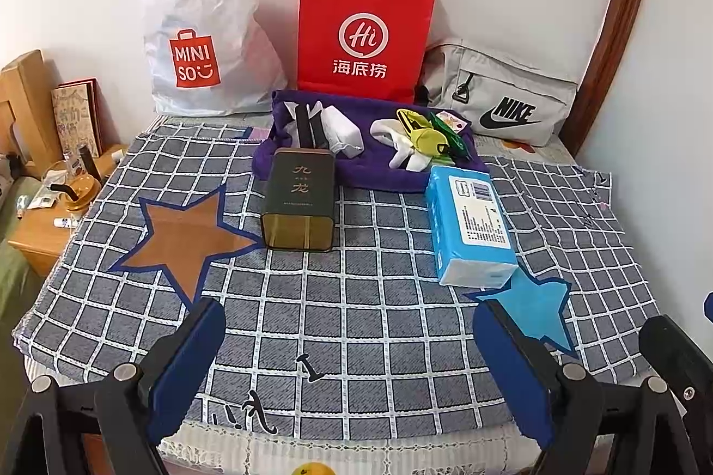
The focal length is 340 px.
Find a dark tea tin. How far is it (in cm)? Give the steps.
Position in the image: (300, 200)
Endpoints: (263, 198), (334, 200)
Apparent span = √((334 - 263)² + (200 - 198)²) = 71 px
Physical span ≈ 7.8 cm
Distance from the camera = focal length · physical span / apparent span = 340 · 7.8 / 71 = 37.4 cm
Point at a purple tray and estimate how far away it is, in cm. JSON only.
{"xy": [382, 178], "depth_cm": 46.3}
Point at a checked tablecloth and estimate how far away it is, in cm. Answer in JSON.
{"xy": [355, 323], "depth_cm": 33.5}
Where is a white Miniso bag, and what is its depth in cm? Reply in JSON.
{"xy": [202, 34], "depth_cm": 42.4}
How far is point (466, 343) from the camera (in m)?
0.328
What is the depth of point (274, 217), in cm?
35.0
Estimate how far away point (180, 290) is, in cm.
32.9
